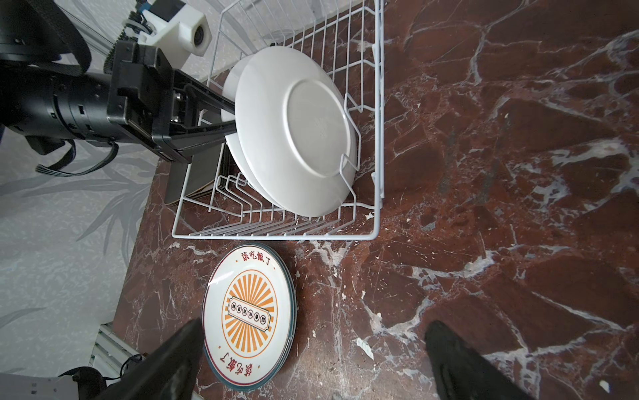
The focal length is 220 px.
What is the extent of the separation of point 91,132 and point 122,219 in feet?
2.11

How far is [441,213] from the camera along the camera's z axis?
0.28 m

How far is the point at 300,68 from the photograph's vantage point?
25.8 centimetres

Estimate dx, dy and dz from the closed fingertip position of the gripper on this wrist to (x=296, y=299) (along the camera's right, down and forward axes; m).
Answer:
(-0.022, 0.092, 0.258)

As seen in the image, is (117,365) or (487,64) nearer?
(487,64)

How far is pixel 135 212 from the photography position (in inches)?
28.70

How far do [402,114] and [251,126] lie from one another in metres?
0.23

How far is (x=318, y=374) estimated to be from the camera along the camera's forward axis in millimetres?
307

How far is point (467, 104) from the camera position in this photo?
0.29 meters

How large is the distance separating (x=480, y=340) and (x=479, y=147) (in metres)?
0.20

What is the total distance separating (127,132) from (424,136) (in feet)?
1.10

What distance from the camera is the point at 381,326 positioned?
0.28 metres

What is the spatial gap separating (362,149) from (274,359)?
318mm

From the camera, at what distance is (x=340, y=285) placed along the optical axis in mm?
322

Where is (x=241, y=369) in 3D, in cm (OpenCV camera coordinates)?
(-10.6, 23.9, 34.3)

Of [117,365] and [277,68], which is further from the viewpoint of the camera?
[117,365]

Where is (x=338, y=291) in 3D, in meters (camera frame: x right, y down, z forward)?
(0.039, 0.119, 0.321)

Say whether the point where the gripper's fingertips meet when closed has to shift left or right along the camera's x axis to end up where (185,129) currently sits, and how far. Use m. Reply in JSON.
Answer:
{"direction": "left", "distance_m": 0.115}

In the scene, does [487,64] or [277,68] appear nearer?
[277,68]

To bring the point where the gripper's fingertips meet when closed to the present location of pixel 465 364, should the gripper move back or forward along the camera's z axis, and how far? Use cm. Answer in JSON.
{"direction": "back", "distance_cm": 2.5}

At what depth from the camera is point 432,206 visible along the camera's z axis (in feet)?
0.93

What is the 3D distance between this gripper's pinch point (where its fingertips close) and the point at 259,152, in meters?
0.17

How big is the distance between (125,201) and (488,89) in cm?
92.2

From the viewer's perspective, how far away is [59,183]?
0.59 metres

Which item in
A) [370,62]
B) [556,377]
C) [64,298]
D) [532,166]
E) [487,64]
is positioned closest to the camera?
[556,377]

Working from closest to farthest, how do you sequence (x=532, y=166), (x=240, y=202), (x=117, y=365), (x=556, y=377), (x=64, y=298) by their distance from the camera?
(x=556, y=377) < (x=532, y=166) < (x=240, y=202) < (x=117, y=365) < (x=64, y=298)

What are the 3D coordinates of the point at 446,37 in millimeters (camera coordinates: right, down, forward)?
(200, -226, 331)
